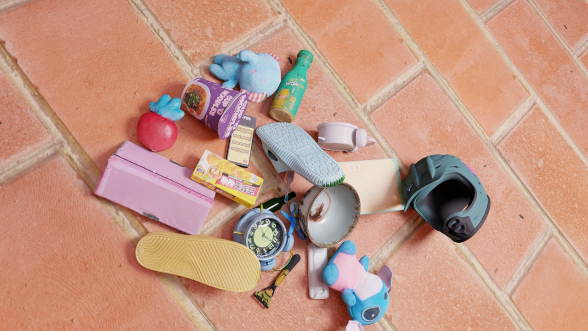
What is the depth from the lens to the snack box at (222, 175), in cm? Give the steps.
Edge pixels: (197, 163), (258, 195)
Actual size parallel to the image plane: about 15.5 cm
Apparent size = sqrt((258 - 197)^2 + (195 - 163)^2) = 69 px
Focal length: about 420 px
Distance = focal length * actual size / apparent size = 420 * 15.5 / 69 = 94.3 cm
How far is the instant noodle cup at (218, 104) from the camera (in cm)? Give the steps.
Edge pixels: (180, 97), (241, 118)
Actual size parallel to the image plane: about 15.0 cm
Apparent size = sqrt((241 - 180)^2 + (118 - 97)^2) = 65 px
Distance = focal length * actual size / apparent size = 420 * 15.0 / 65 = 96.9 cm
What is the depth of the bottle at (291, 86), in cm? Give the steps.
Edge pixels: (307, 50), (278, 121)
Actual size parallel to the image plane: about 20.1 cm
Apparent size = sqrt((307 - 278)^2 + (121 - 50)^2) = 77 px
Distance = focal length * actual size / apparent size = 420 * 20.1 / 77 = 109.6 cm
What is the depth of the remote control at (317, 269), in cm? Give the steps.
Edge pixels: (312, 242), (313, 299)
Actual size parallel to the image plane: about 13.6 cm
Apparent size = sqrt((313 - 312)^2 + (299 - 242)^2) = 57 px
Distance = focal length * actual size / apparent size = 420 * 13.6 / 57 = 100.2 cm
